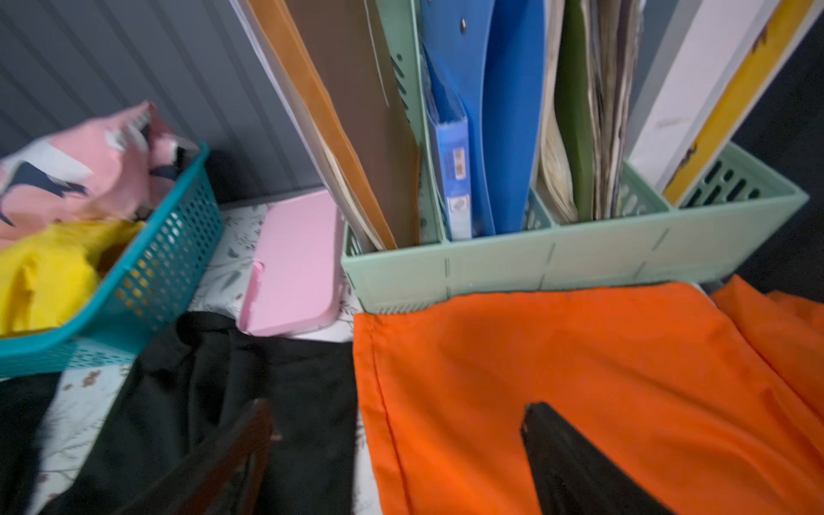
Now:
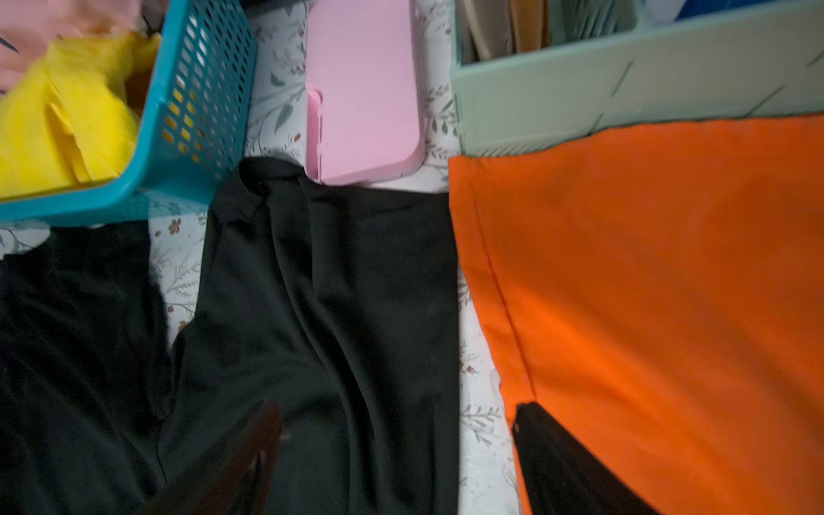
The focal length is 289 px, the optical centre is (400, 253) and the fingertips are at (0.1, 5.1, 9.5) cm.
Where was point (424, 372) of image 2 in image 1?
out of view
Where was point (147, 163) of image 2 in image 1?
[93, 315]
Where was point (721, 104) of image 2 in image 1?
[516, 283]
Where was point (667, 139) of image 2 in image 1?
[494, 304]
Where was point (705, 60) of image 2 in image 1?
[490, 259]
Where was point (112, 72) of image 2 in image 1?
[93, 247]
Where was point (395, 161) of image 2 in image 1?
[311, 316]
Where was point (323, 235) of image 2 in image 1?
[239, 381]
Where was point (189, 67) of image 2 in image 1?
[160, 244]
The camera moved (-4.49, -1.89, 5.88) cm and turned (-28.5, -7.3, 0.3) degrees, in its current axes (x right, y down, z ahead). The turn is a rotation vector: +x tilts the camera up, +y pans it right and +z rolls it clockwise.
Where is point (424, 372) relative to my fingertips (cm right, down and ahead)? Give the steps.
In image 1: out of view, so can't triangulate
Estimated depth ≈ 20.6 cm
Right of the camera ≈ 1.7 cm
Down from the camera ≈ 7.9 cm
Offset = (right, down, depth) − fingertips = (1.7, 7.9, 20.6) − (0.1, 5.1, 9.5) = (1.6, 2.8, 11.1) cm
Between the fingers? no
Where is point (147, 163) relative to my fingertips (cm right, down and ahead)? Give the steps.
In image 1: (93, 315)
Lens distortion: small, but non-square pixels can throw off triangulation
Estimated depth ≈ 17.7 cm
Right of the camera ≈ -15.5 cm
Down from the camera ≈ -5.1 cm
Offset = (right, down, depth) − fingertips = (-15.5, -5.1, 17.7) − (0.1, 5.1, 9.5) = (-15.6, -10.2, 8.2) cm
Between the fingers? no
